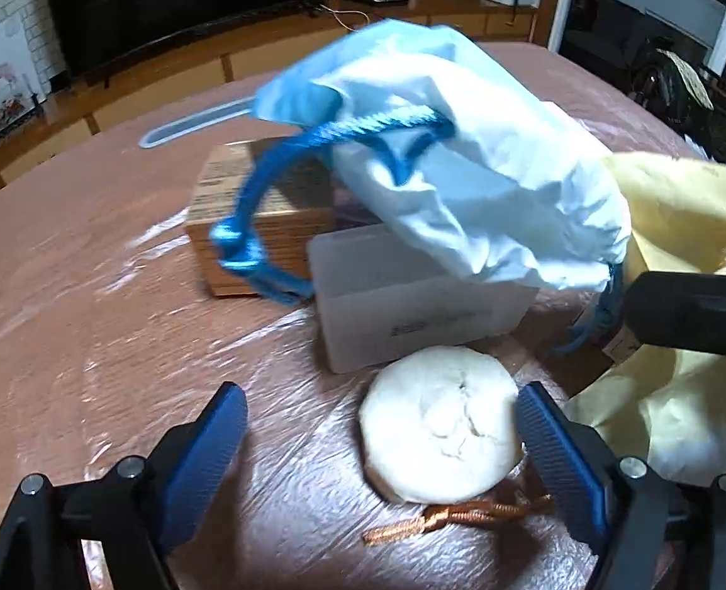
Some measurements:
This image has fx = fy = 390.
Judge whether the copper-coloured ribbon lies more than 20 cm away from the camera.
no
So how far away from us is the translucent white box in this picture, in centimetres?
approx. 12 cm
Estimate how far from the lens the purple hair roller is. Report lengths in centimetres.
I can't tell, because I don't see any purple hair roller.
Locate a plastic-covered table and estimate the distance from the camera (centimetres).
(x=69, y=358), 14 cm
